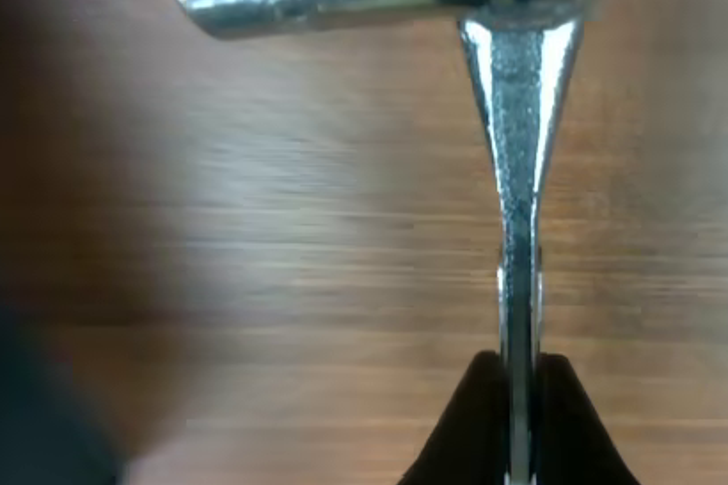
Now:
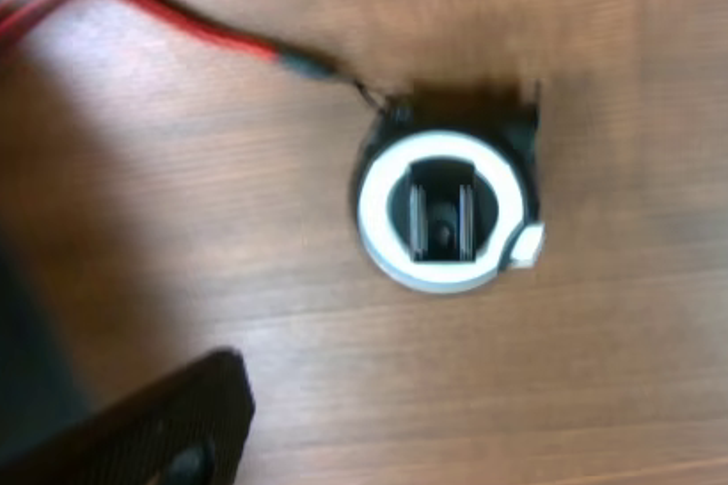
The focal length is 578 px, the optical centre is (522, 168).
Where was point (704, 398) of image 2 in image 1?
out of view
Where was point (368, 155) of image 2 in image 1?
out of view
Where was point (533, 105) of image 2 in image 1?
out of view
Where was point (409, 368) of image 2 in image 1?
[591, 202]
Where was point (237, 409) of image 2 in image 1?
on the gripper
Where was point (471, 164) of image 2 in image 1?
out of view
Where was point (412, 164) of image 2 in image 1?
out of view
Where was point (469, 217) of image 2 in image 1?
out of view
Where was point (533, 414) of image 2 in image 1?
out of view
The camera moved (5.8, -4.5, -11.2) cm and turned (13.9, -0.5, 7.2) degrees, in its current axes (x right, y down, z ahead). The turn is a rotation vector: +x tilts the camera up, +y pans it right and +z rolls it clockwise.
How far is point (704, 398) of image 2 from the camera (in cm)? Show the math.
In image 1: out of view, so can't triangulate
Depth: about 22.5 cm
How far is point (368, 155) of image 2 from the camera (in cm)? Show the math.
In image 1: out of view, so can't triangulate
Depth: about 15.5 cm
